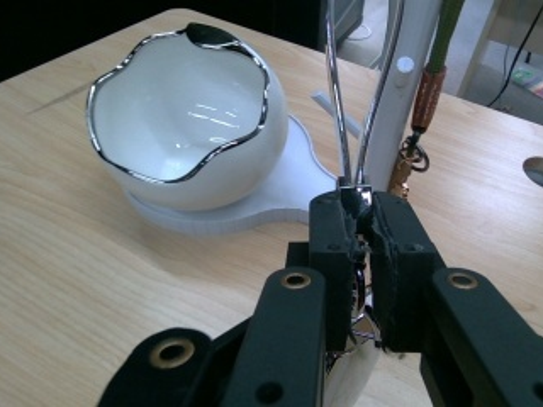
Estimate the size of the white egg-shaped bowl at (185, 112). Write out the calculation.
Real size ≈ 12.4 cm
Edges: (118, 182), (263, 59)
Size in pixels = sqrt((263 - 118)^2 + (182 - 59)^2) = 190 px
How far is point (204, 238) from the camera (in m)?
0.280
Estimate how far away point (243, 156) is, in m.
0.229
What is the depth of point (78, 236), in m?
0.273
